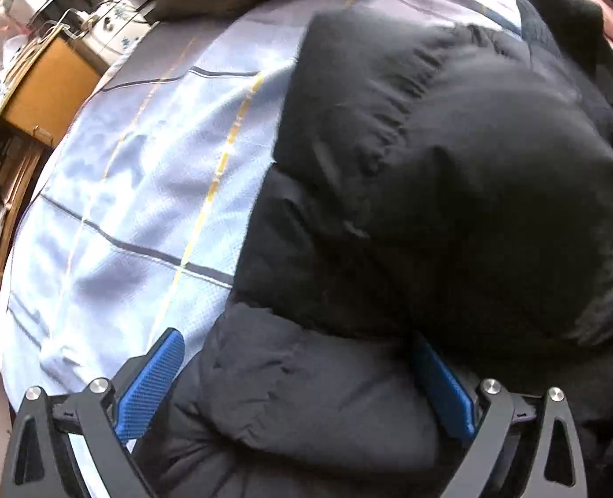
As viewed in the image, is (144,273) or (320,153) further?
(144,273)

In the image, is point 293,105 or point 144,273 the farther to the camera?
point 144,273

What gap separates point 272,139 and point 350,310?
14.9 centimetres

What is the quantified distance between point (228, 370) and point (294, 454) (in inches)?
1.73

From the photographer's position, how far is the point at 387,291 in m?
0.100

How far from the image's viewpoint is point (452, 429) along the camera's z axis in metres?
0.061

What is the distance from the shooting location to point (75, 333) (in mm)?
190

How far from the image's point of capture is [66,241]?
22.6 cm

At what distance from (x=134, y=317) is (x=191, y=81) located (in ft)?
0.791

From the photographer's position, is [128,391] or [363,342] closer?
[128,391]

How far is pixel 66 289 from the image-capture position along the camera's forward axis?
0.689 ft

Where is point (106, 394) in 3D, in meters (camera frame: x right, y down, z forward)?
(-0.057, 0.042, 0.054)

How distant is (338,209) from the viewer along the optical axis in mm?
98

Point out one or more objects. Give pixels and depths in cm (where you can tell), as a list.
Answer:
- wooden cabinet [29,118]
- pale blue bedsheet [130,184]: 21.6 cm
- black puffer jacket [446,184]

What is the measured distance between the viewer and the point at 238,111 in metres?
0.203

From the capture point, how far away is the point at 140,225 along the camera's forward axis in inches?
7.85

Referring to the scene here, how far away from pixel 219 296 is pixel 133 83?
0.331 meters

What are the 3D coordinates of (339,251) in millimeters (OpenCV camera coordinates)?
(12, 1, 101)
